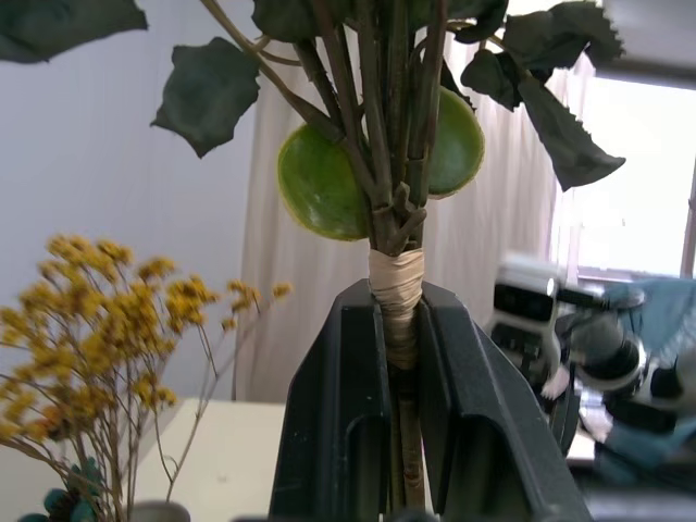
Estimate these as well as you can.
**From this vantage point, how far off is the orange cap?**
There isn't an orange cap in this view.

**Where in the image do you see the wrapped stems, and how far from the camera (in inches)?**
(394, 277), 3.2 inches

